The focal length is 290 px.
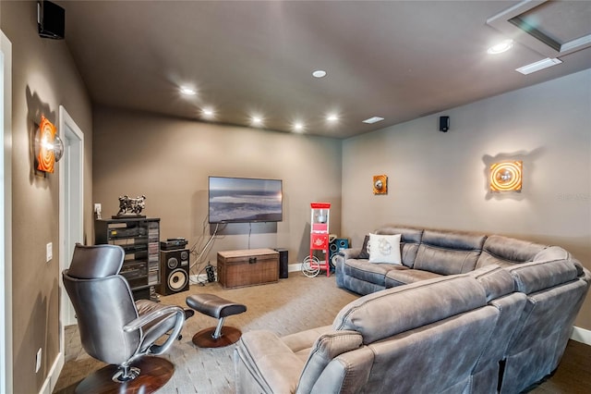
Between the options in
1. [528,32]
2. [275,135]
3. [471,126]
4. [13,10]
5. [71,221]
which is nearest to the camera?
[13,10]

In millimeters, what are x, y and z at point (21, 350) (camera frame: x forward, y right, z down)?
(1611, -1504, 845)

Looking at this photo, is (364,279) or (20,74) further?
(364,279)

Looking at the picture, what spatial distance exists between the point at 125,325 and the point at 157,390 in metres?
0.60

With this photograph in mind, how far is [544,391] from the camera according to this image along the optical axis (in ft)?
7.32

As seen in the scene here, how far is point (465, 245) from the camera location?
3861mm

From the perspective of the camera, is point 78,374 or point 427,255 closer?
point 78,374

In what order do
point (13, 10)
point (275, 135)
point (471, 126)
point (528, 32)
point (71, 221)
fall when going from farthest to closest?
1. point (275, 135)
2. point (471, 126)
3. point (71, 221)
4. point (528, 32)
5. point (13, 10)

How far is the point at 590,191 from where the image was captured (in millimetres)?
3043

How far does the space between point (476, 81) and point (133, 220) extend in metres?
4.51

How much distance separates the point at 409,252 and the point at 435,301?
10.8 ft

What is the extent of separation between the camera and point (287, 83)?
11.3 feet

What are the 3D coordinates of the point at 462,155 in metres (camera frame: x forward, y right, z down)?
(4.27, 2.43, -0.60)

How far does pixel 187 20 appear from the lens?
7.39 feet

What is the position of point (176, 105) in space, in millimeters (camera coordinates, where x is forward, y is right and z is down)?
(4270, -1728, -1324)

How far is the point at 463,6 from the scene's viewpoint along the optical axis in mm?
2057

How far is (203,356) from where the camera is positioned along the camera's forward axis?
2.69 metres

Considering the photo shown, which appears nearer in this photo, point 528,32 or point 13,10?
point 13,10

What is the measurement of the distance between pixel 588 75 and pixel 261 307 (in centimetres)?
454

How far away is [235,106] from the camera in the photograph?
4.28 m

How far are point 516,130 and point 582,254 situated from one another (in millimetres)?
1557

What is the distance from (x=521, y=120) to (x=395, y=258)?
7.85 feet

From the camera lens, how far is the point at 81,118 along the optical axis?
3.46 metres
